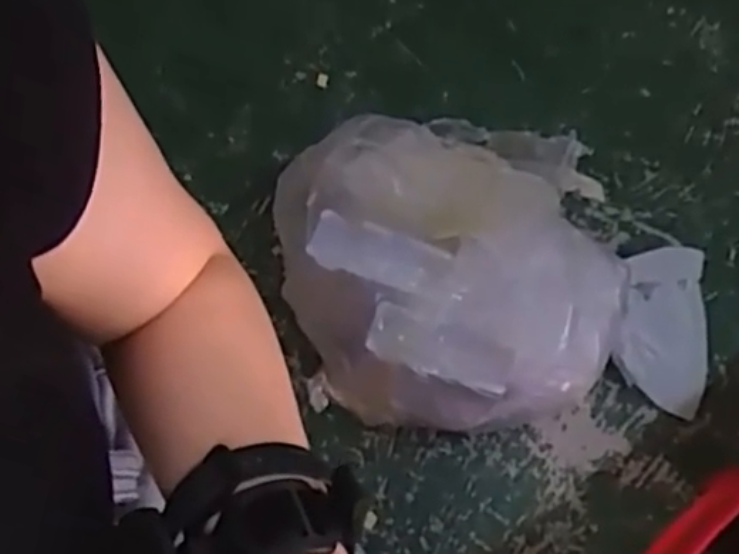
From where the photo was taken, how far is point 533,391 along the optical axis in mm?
997

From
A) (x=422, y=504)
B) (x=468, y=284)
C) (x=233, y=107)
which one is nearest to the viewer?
(x=468, y=284)

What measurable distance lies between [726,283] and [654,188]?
177mm

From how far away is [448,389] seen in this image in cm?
99.5

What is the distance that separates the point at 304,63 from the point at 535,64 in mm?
394

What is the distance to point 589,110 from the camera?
140.2 cm

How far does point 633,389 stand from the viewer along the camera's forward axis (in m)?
1.192

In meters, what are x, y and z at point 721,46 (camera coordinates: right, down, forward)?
(0.589, -0.387, 1.501)

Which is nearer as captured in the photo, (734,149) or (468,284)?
(468,284)

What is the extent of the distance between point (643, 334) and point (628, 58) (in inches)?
21.16

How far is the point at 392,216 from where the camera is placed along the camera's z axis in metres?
1.091

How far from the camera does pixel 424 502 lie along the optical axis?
1.136 m

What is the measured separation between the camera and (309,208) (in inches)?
42.30

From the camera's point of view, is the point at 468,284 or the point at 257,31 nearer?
the point at 468,284

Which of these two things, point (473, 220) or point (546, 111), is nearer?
point (473, 220)

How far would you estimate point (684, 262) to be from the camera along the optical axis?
1.246m

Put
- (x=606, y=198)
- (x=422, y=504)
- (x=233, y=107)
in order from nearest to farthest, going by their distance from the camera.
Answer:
(x=422, y=504), (x=606, y=198), (x=233, y=107)

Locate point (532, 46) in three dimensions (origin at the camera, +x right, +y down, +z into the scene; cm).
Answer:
(27.7, -39.3, 151.0)

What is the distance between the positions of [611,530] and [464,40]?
837 mm

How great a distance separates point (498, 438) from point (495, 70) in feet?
2.087

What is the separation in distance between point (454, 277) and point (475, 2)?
2.272 ft

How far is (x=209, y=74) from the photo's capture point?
1549mm

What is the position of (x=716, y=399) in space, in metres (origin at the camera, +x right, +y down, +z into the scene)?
(0.468, 0.166, 1.207)
